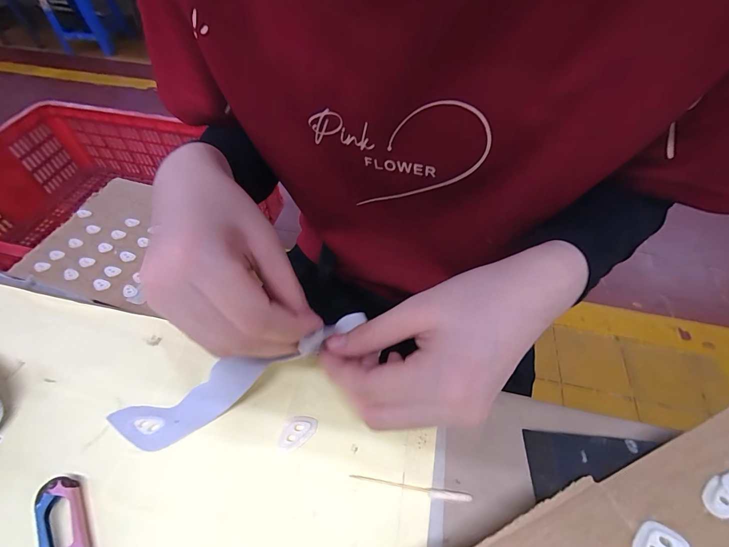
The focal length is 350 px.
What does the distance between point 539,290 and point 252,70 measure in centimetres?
23.7

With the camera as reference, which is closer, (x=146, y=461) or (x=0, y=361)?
(x=146, y=461)

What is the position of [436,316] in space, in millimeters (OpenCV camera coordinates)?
(38, 23, 182)

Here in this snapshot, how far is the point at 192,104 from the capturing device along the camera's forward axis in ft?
1.044

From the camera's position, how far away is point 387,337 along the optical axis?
19.0cm

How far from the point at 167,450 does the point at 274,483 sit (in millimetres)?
67

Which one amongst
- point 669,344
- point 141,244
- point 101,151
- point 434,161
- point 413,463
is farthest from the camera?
point 669,344

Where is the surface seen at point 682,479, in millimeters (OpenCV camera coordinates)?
(164, 106, 180)

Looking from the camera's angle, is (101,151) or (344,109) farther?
(101,151)

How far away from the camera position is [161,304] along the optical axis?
0.563 feet

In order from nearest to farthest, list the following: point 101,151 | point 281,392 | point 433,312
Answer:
point 433,312 < point 281,392 < point 101,151

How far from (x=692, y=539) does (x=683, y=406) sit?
3.355 feet

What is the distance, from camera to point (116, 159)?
0.906m

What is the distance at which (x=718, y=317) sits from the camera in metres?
1.124

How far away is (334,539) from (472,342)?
12.8 centimetres

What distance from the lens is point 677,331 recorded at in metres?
1.065

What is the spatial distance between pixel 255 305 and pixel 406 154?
0.538 ft

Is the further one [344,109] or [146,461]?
[344,109]

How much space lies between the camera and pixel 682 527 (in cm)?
16.6

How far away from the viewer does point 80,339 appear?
24.5cm

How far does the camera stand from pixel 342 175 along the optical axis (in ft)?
0.985

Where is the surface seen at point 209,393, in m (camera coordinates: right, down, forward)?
(-0.097, 0.074, 0.216)

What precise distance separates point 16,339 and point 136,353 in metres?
0.089
